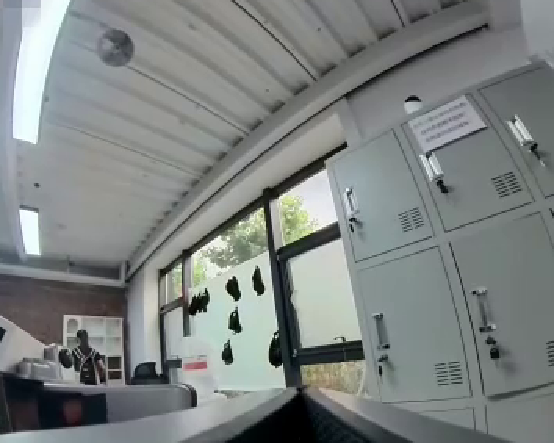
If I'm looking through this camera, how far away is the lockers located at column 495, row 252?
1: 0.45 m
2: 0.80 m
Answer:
1
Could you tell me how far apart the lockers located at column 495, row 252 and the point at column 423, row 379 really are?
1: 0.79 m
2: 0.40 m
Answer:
2
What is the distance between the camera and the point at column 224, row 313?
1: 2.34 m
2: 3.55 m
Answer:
1
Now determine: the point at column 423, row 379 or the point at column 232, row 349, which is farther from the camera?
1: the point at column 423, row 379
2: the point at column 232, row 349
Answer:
2
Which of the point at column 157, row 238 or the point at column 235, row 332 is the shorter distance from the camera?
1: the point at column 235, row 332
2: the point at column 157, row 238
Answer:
1
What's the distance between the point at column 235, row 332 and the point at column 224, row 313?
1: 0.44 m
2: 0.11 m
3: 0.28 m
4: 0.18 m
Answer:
3
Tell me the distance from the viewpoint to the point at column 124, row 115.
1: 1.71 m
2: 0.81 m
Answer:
1
